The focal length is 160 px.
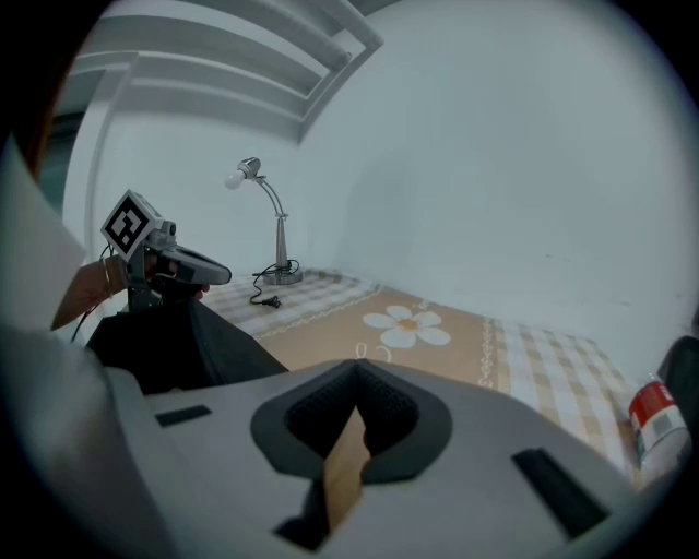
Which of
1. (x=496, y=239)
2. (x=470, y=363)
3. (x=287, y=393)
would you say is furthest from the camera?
(x=496, y=239)

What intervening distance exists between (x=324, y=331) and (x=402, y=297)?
10.76 inches

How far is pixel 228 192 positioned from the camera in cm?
57.0

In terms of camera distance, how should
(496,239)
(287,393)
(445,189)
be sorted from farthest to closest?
(445,189) → (496,239) → (287,393)

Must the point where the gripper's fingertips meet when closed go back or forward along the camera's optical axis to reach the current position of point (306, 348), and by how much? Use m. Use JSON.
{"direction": "forward", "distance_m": 0.129}

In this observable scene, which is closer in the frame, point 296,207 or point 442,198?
point 442,198

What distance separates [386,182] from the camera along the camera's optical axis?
0.48 meters

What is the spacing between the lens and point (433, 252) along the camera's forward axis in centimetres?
43.2

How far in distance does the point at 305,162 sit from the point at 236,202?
15.63 inches

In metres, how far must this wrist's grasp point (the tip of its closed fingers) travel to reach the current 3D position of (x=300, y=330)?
0.21

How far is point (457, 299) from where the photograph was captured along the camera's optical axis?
0.41 metres

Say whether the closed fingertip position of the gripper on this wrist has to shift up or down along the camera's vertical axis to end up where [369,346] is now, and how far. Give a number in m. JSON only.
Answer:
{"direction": "down", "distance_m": 0.056}

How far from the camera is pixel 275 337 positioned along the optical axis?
25.5 cm

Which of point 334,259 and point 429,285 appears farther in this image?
point 334,259

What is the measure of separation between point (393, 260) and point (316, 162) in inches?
23.86

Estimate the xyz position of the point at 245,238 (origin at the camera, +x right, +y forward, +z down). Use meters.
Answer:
(-0.508, 0.670, -0.187)

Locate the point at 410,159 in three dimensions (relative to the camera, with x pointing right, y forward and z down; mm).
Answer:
(168, 421, -361)

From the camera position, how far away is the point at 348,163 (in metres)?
0.56

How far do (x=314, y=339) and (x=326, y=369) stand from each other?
19.4 centimetres

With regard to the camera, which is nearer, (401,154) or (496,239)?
(496,239)

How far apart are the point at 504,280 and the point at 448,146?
0.39 meters

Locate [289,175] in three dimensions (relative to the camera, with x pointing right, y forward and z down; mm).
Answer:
(-347, 764, -557)

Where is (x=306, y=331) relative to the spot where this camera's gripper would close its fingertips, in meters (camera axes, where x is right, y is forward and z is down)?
(-0.080, 0.176, 0.042)

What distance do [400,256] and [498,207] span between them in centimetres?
30.0

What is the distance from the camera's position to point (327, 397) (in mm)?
68

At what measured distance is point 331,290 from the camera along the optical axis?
1.691 feet

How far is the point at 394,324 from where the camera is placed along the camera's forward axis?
322mm
